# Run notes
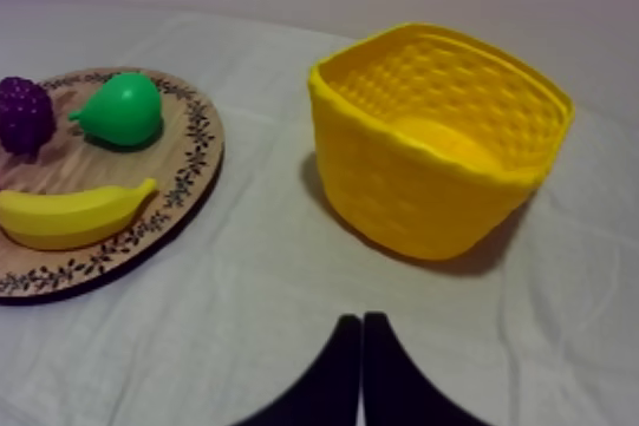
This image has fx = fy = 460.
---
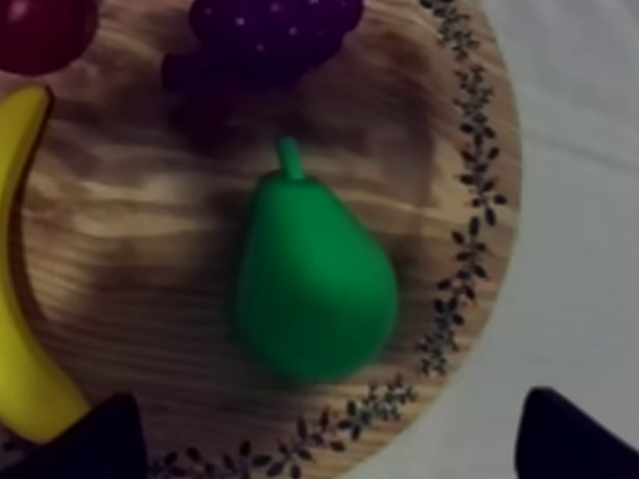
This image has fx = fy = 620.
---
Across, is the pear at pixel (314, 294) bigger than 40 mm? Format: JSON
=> {"estimate": true}
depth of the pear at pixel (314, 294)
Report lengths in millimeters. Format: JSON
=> {"estimate_mm": 210}
